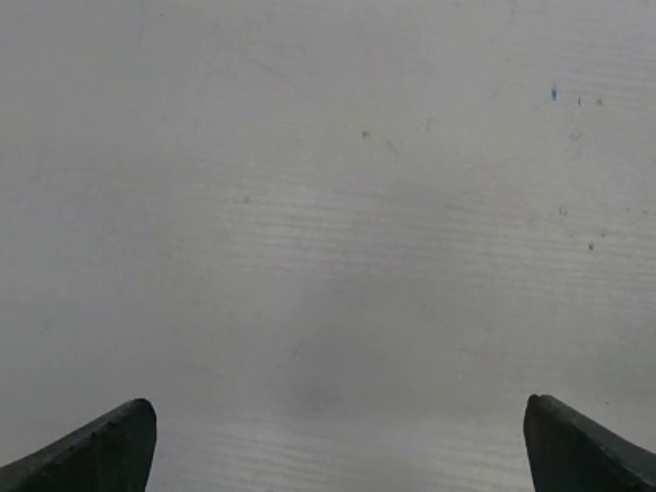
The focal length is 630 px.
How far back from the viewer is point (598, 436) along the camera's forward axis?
0.109 m

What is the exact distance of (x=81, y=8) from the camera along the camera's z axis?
0.284 m

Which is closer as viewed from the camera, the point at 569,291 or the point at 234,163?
the point at 569,291

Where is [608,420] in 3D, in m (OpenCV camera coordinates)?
(0.112, 0.069, 0.237)

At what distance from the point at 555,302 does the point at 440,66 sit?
10.6 cm

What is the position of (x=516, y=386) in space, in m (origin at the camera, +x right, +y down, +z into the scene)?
(0.076, 0.056, 0.243)

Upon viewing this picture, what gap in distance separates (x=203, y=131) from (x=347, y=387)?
0.122 m

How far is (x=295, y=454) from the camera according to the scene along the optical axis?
0.828 ft

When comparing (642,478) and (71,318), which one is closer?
(642,478)

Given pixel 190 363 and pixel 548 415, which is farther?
pixel 190 363

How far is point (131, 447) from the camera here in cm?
13.3

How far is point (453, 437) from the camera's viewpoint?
9.63 inches

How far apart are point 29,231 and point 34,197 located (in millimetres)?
15

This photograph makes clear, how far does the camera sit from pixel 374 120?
0.859 feet

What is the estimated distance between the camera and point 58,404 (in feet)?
0.879

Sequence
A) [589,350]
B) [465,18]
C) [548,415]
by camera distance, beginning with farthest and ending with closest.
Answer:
[465,18], [589,350], [548,415]

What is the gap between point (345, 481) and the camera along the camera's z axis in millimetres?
249

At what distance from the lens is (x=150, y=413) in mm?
148

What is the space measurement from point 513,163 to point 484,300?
2.23 inches

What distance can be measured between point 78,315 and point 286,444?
103 mm

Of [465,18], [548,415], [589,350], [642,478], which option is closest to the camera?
[642,478]

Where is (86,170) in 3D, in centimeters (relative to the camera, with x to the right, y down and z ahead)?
(-10.1, -3.1, 27.6)

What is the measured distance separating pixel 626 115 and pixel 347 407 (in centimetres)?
16.3
